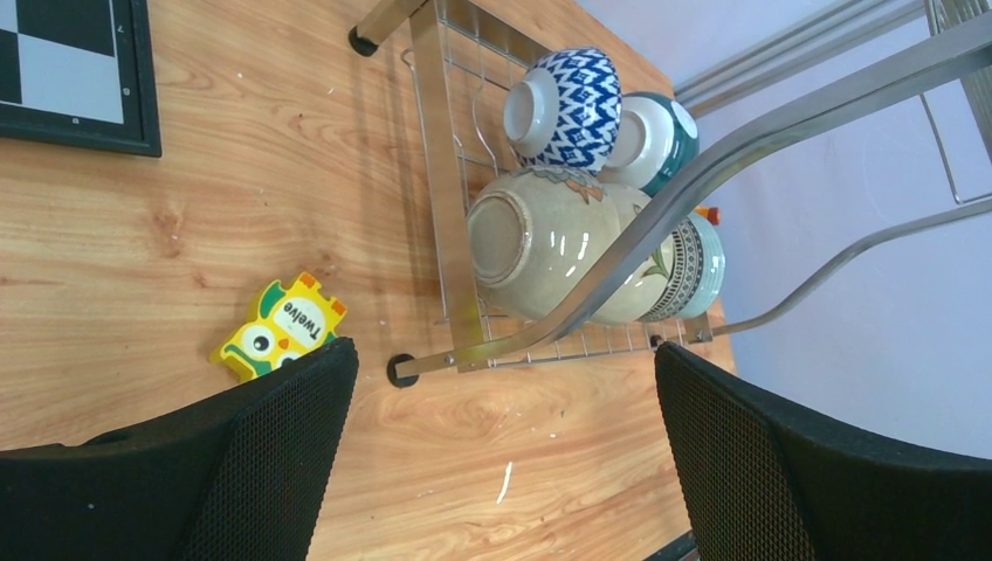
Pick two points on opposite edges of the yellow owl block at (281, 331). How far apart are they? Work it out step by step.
Physical size ≈ 6.3 cm
Opposite edges: (240, 377), (318, 292)
Apparent size = √((318 − 240)² + (377 − 292)²) = 115 px
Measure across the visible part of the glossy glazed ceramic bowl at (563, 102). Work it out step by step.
Physical size ≈ 9.1 cm
Opposite edges: (506, 100), (619, 114)
Apparent size = √((619 − 506)² + (114 − 100)²) = 114 px
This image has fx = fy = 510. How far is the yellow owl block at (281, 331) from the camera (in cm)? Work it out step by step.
Distance from the camera = focal length × physical size ÷ apparent size = 510 × 6.3 ÷ 115 = 27.9 cm
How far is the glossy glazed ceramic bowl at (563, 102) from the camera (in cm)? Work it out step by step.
Distance from the camera = focal length × physical size ÷ apparent size = 510 × 9.1 ÷ 114 = 40.7 cm
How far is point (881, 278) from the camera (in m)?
0.72
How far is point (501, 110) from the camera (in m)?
0.51
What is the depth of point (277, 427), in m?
0.10
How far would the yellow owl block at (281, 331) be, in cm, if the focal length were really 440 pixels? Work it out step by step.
Distance from the camera = focal length × physical size ÷ apparent size = 440 × 6.3 ÷ 115 = 24.1 cm
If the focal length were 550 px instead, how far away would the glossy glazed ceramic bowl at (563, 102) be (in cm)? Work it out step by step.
Distance from the camera = focal length × physical size ÷ apparent size = 550 × 9.1 ÷ 114 = 43.9 cm
